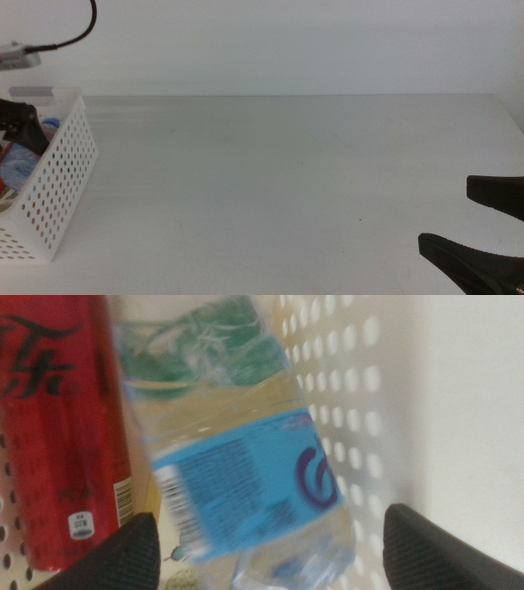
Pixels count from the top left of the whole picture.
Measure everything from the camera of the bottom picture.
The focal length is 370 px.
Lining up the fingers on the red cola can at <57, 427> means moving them 3.7 inches left and 0.8 inches up.
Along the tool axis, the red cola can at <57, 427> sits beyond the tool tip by 2.2 inches.
